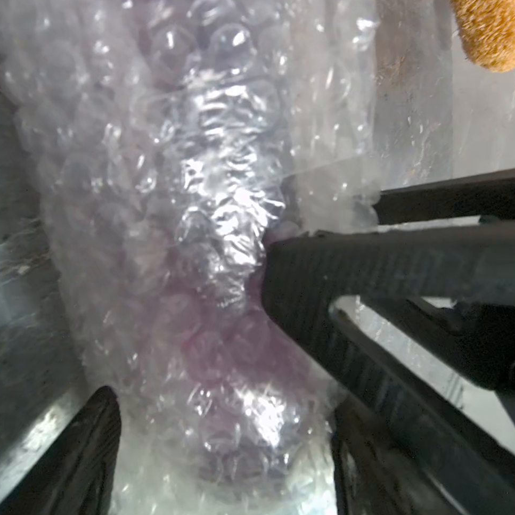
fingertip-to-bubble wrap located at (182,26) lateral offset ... left by 7 mm
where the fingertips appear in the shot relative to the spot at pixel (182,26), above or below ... below
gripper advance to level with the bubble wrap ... 10 mm
